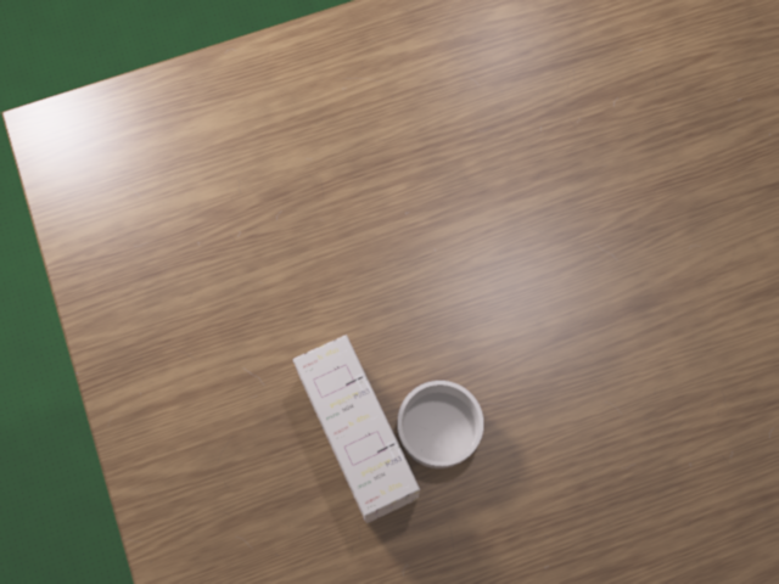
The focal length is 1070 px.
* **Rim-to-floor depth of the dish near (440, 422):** 25 mm
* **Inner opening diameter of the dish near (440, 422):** 65 mm
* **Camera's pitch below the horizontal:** 73 degrees
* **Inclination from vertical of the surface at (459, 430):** 90 degrees
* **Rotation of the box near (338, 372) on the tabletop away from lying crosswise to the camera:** 65 degrees
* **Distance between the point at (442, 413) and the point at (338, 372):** 108 mm
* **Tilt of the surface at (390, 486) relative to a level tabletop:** 0 degrees
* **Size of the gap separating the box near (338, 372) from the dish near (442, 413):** 6 mm
